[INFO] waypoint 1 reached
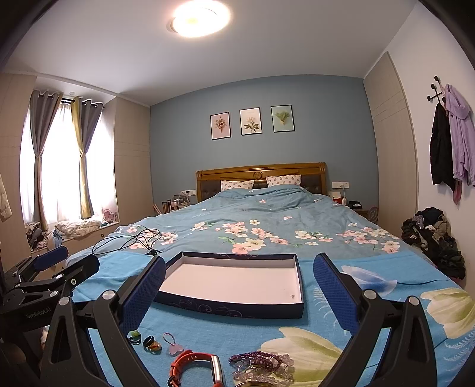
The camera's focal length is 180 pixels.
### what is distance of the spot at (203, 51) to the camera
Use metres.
1.49 meters

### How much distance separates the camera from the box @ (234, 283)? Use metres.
0.36 meters

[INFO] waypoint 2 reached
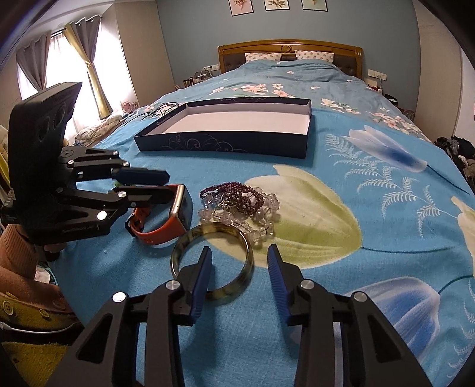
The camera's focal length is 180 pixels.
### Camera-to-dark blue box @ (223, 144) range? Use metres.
0.23 meters

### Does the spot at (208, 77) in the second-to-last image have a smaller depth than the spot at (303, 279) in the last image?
No

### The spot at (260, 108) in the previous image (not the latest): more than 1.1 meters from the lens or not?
Yes

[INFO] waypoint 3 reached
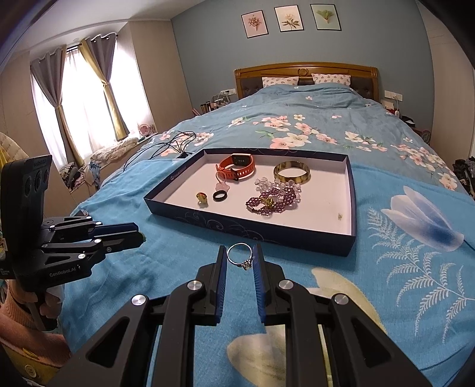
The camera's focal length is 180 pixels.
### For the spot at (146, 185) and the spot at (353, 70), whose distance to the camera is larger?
The spot at (353, 70)

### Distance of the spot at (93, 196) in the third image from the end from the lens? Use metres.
2.02 meters

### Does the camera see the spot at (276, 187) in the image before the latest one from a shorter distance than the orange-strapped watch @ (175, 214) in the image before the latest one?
No

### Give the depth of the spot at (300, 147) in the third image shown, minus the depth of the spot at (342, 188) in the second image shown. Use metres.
0.35 meters

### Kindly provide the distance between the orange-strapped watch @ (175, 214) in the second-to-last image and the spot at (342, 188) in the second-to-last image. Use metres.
0.16 meters

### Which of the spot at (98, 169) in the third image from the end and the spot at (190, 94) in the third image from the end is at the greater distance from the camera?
The spot at (190, 94) in the third image from the end

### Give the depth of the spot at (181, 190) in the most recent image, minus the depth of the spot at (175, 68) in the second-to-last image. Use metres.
-1.85 meters

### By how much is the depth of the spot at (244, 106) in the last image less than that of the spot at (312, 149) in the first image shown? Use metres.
0.83 meters

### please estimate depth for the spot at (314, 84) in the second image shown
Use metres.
0.94 meters

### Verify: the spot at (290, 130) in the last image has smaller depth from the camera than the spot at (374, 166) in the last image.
No

